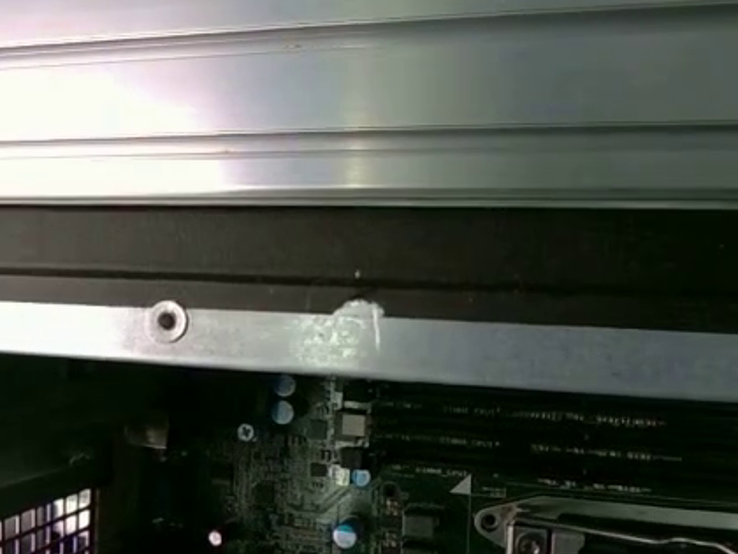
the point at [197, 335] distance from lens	8.0 cm
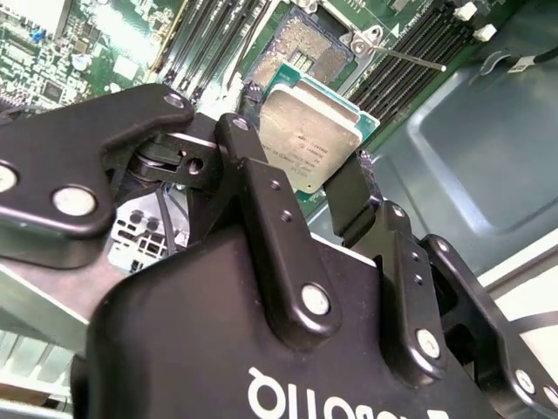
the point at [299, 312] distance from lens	6.3 cm
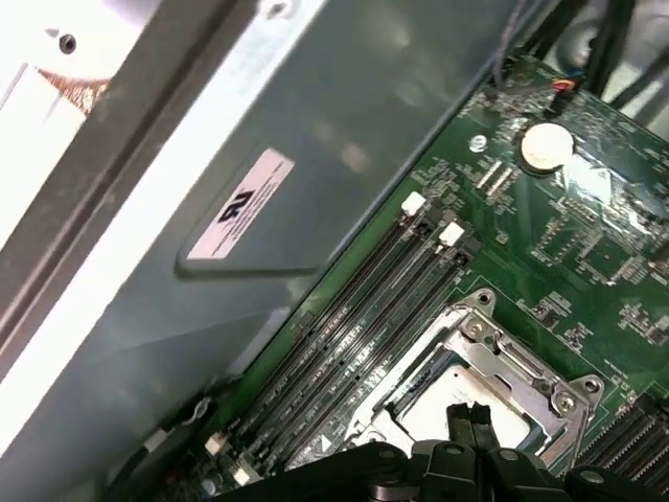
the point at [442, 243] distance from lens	17.6 cm
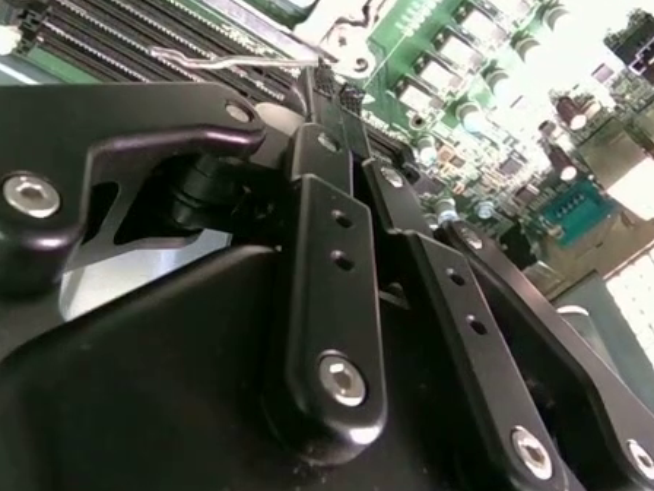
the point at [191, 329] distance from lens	7.5 cm
